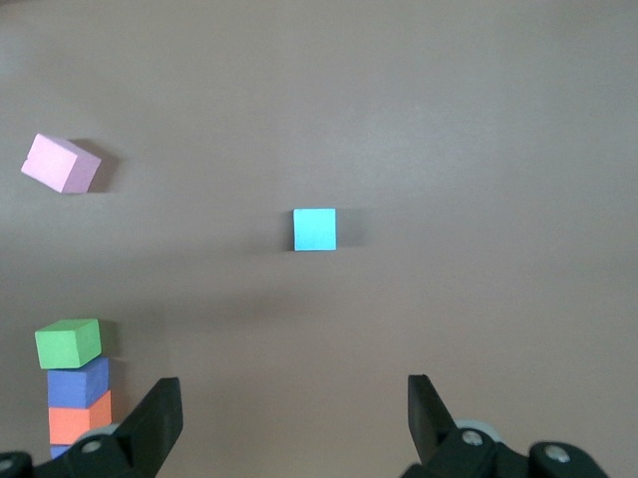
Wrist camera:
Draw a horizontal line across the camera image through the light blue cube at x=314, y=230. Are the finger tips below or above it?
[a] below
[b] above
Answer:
[a] below
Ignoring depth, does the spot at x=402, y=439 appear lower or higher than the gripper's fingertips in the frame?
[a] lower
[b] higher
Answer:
[a] lower
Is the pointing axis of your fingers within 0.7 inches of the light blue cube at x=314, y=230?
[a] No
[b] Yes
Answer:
[a] No
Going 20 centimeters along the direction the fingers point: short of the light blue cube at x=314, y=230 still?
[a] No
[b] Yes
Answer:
[b] Yes
